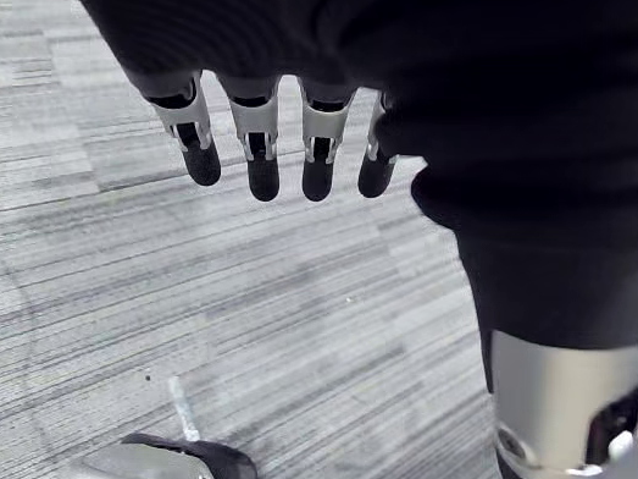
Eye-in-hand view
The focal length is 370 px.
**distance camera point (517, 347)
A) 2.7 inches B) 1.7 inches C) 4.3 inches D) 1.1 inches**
A

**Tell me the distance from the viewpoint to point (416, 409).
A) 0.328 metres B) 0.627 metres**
B

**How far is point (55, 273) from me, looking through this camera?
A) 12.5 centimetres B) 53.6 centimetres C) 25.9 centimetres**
B

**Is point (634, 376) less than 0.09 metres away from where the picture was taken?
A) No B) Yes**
B

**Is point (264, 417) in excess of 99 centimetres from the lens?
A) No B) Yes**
A

